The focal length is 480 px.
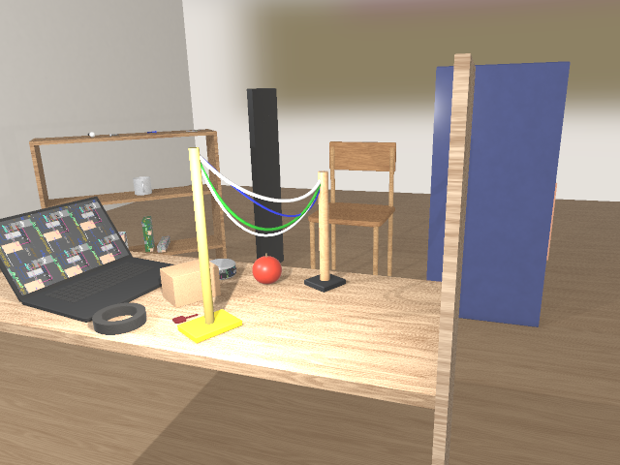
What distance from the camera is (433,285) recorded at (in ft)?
4.038

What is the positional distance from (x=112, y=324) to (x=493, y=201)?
1856mm

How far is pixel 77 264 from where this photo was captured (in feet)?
4.347

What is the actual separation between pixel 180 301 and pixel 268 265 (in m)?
0.233

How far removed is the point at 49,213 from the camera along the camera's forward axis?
1335 millimetres

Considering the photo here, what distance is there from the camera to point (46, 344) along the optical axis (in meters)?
2.363

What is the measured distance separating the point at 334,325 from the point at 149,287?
51.0 centimetres

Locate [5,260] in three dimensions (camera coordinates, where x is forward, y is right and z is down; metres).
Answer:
(1.190, -0.752, 0.068)

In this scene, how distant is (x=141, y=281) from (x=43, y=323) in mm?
259

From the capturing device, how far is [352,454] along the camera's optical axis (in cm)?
159.5

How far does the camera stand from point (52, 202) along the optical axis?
2.436 m

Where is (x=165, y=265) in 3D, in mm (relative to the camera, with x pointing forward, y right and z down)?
(1386, -416, 96)

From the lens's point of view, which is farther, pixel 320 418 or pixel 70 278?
pixel 320 418

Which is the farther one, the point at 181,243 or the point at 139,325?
the point at 181,243

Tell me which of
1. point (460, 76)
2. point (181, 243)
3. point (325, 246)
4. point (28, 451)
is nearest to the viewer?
point (460, 76)

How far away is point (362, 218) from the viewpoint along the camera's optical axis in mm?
2726

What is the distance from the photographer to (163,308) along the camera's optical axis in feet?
3.733

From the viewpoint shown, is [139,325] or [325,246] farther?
[325,246]

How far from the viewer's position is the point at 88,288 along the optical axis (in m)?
1.236

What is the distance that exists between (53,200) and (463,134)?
94.73 inches

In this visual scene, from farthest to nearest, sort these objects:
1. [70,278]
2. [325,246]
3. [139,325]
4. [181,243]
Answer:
[181,243]
[70,278]
[325,246]
[139,325]

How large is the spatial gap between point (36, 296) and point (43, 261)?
0.109m

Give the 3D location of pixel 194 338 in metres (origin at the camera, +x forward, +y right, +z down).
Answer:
(0.974, -0.234, 0.214)
